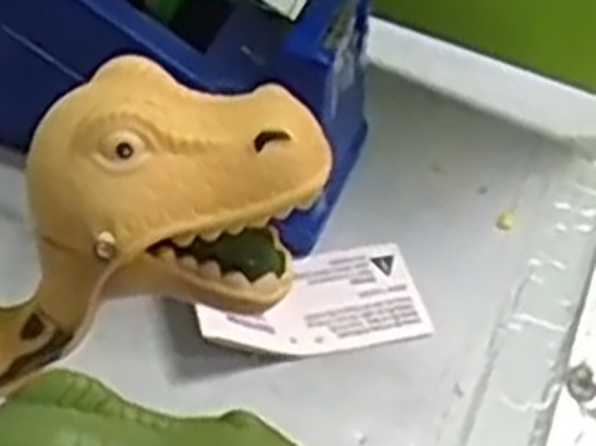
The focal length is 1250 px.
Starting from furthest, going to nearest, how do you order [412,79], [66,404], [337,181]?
[412,79]
[337,181]
[66,404]

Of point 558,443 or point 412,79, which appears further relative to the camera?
point 412,79

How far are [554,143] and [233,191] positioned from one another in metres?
0.30

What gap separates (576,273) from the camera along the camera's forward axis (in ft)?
1.68

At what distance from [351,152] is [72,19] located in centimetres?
13.3

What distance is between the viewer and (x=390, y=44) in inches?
22.53

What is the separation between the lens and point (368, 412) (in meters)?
0.46

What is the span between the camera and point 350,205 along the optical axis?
516 mm

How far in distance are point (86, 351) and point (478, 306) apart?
154 millimetres

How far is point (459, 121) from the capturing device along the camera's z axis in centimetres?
56.1

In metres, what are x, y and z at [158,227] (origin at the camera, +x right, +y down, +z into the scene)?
(-0.033, 0.001, 0.294)

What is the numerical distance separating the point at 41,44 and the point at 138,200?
0.20 meters

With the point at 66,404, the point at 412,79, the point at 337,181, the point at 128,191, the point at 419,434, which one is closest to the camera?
the point at 66,404

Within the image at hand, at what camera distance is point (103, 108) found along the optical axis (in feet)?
0.94

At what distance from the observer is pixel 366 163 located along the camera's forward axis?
530 mm

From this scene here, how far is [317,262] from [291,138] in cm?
20.9

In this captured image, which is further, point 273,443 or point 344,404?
point 344,404

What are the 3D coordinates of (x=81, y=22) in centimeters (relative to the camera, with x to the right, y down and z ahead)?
(-8.0, -7.4, 45.7)

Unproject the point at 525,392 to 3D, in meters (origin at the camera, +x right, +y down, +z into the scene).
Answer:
(0.085, 0.063, 0.472)

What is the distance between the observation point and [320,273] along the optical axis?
0.49 meters

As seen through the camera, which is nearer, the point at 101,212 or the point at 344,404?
the point at 101,212

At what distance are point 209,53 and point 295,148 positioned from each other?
18.0cm

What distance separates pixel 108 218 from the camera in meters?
0.29
